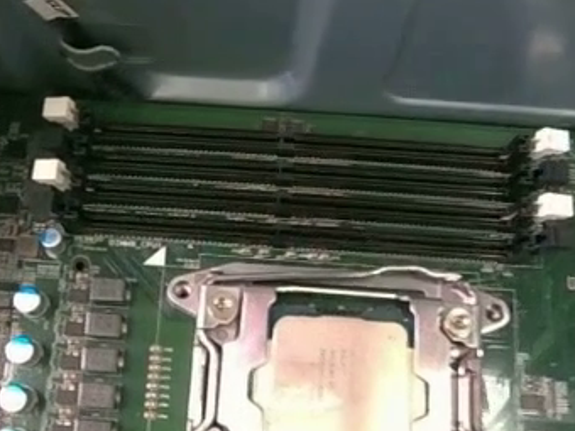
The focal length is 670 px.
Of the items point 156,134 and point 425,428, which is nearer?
point 425,428

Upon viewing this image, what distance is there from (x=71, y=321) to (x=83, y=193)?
39 millimetres

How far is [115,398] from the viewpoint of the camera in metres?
0.183

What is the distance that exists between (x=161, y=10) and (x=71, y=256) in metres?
0.076

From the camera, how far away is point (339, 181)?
0.214 meters

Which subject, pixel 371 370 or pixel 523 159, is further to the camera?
pixel 523 159

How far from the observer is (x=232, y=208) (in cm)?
20.9

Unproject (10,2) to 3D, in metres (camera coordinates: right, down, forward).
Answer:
(-0.073, -0.056, 0.178)

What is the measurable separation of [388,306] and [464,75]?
0.234ft

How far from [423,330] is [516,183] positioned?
0.179ft

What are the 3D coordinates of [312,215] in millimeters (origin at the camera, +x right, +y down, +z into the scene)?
(7, 0, 211)

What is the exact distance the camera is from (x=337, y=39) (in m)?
0.194

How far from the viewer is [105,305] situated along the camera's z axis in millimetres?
194

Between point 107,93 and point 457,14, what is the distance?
0.355 ft

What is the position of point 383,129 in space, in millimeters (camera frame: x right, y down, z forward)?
(30, -27, 224)

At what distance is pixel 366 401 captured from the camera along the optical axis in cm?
18.6

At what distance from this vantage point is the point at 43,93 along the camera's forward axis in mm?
219

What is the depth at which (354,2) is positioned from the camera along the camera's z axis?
17.9 centimetres

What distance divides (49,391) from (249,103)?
111 mm

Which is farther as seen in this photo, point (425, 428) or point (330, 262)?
point (330, 262)

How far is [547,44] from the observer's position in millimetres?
194
